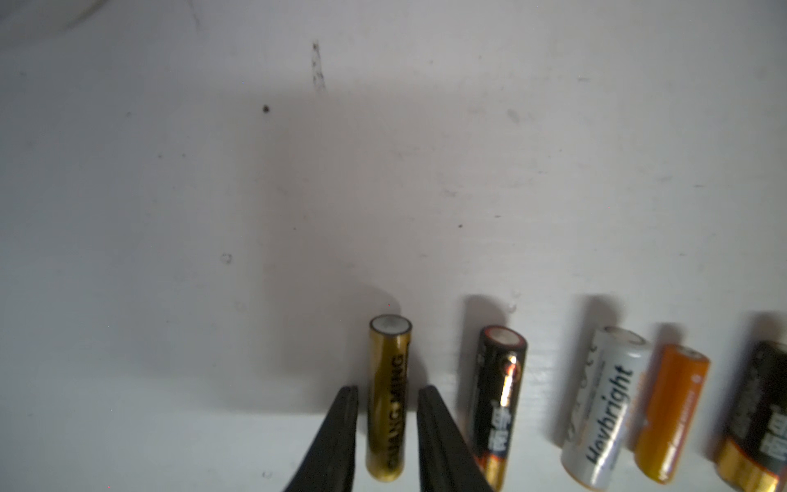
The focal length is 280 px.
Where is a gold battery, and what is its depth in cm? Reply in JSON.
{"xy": [390, 361], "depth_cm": 8.1}
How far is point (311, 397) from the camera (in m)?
0.10
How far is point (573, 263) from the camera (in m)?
0.09
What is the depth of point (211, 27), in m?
0.08
